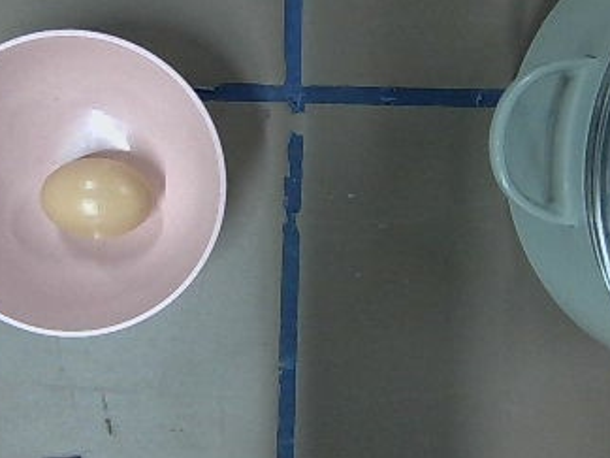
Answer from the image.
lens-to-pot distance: 14.8 in
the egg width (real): 2.3 in
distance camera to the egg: 17.6 in
